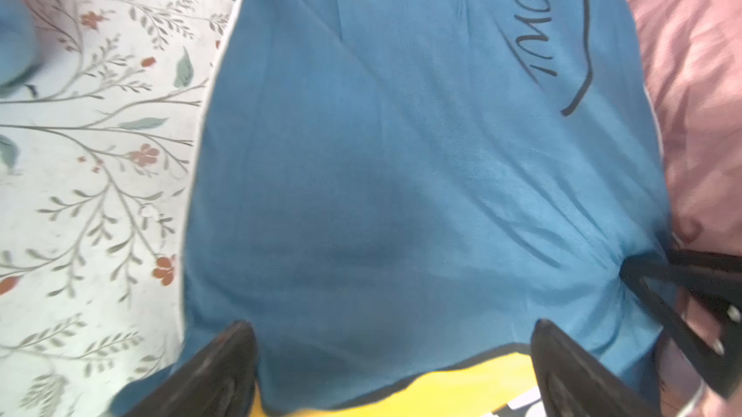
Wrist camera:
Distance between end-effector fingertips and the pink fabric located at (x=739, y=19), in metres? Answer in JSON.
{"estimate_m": 0.34}

